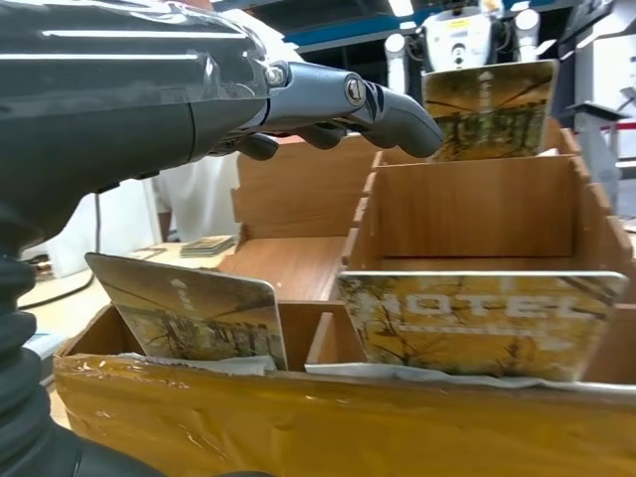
Which lies at the greater depth: pixel 135,386 or pixel 564,246? Tell me briefly.

Pixel 564,246 lies farther out.

If I'm looking through this camera, how far away is pixel 118,365 in mm? A rough figure will do. Tell me briefly.

Roughly 147 millimeters from the viewpoint.

At what distance from the camera does pixel 406,254 appear in mm? A rough figure will do. Tell me briefly.

About 232 millimeters.

Checking: how far is pixel 390,227 from my camera right now in mm? A rough figure will do. Tell me briefly.

Approximately 230 millimeters.

Let me know the depth of pixel 108,407. (Unit: mm) A rough figure will do. Tell me briefly.

Pixel 108,407 sits about 149 millimeters away.

How far is pixel 135,386 away from pixel 564,246 in mm? A rough figure will do. Tell me briefly.

Approximately 196 millimeters.

